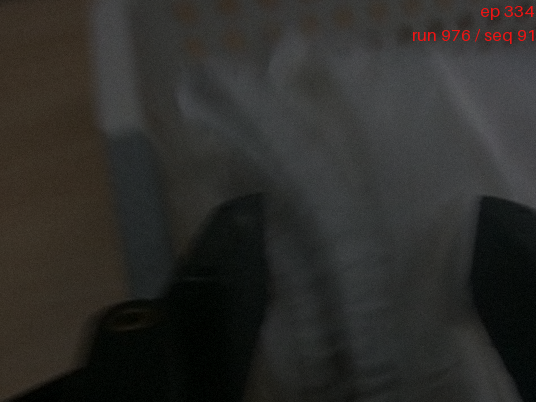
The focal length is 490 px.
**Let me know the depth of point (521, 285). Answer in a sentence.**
By my estimate, point (521, 285) is 0.080 m from the camera.

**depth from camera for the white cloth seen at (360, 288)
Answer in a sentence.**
The depth at the white cloth seen at (360, 288) is 0.191 m.

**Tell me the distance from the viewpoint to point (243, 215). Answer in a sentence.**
The range from the camera to point (243, 215) is 0.098 m.

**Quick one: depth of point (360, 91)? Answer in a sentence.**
The estimated depth of point (360, 91) from the camera is 0.228 m.

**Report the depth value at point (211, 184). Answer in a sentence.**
Point (211, 184) appears at a camera distance of 0.214 m.

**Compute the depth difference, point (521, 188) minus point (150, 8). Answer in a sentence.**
The extra depth of point (521, 188) over point (150, 8) is 0.032 m.

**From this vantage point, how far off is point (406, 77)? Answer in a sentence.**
Point (406, 77) is at a depth of 0.230 m.

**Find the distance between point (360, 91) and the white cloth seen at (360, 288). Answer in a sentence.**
The white cloth seen at (360, 288) lies at a distance from point (360, 91) of about 0.093 m.

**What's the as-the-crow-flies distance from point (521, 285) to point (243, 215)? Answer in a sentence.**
The real-world distance between point (521, 285) and point (243, 215) is approximately 0.053 m.

